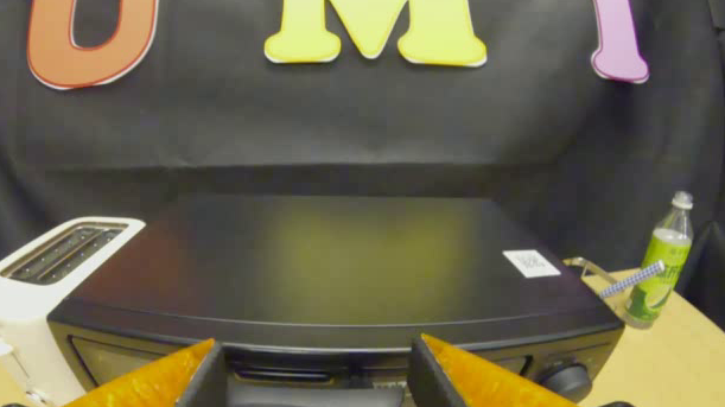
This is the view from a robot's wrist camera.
Question: In this image, which is closer: the toaster oven at (329,275) or the round knob at (568,377)?
Answer: The round knob

Question: Given the point at (142,114) and the white slot toaster at (44,293), return the one farther from the camera.
Answer: The point at (142,114)

Question: At what distance from the camera does the point at (214,48) appear?
Answer: 498mm

Question: Could you estimate how far the point at (207,313) is from the camera?
Answer: 178mm

Question: The point at (394,165) or the point at (456,268), farther from camera?
Answer: The point at (394,165)

